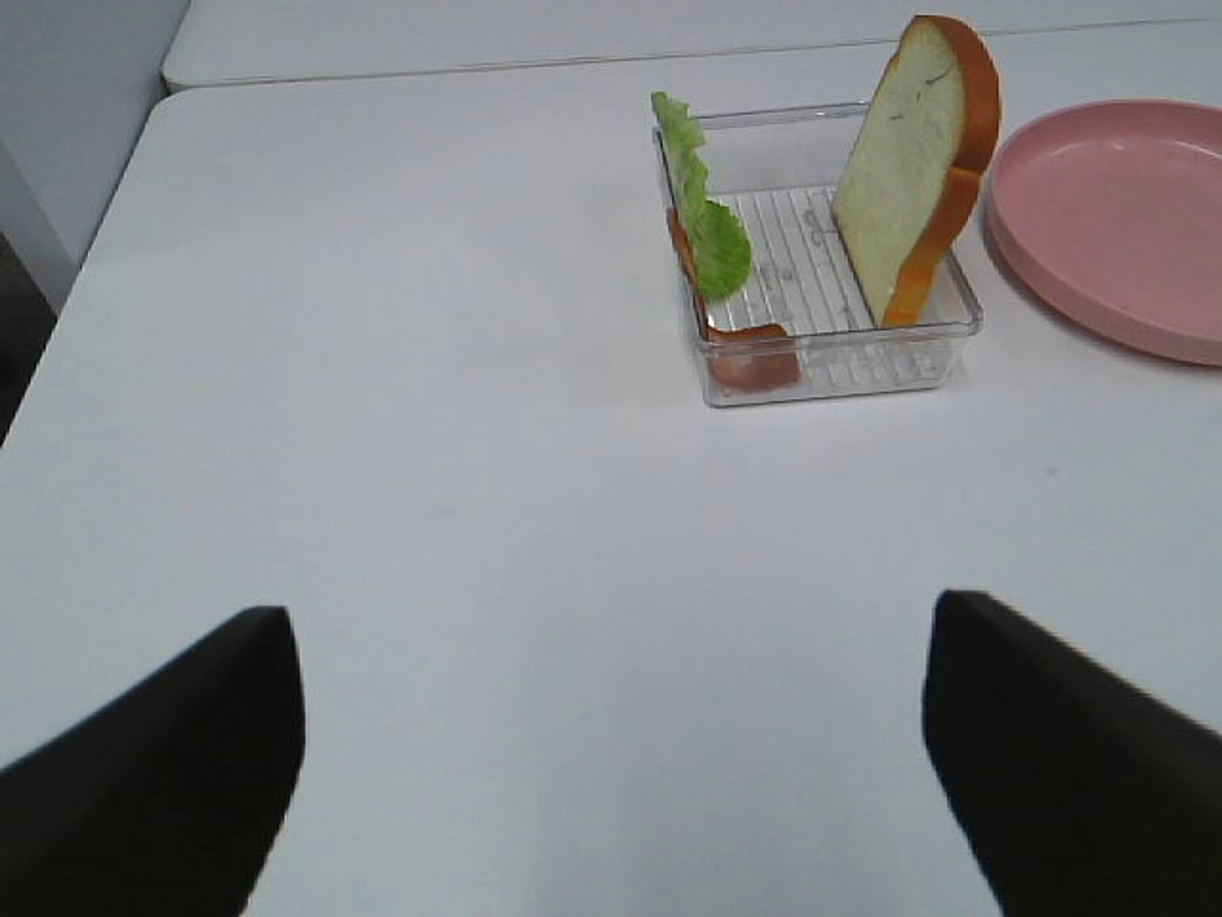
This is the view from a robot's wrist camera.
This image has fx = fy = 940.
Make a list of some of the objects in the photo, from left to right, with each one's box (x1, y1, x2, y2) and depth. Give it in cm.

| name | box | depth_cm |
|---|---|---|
| green lettuce leaf | [651, 92, 752, 300] | 50.6 |
| clear plastic container | [676, 103, 981, 407] | 50.8 |
| bread slice | [832, 15, 1001, 327] | 46.3 |
| pink plate | [987, 101, 1222, 365] | 55.3 |

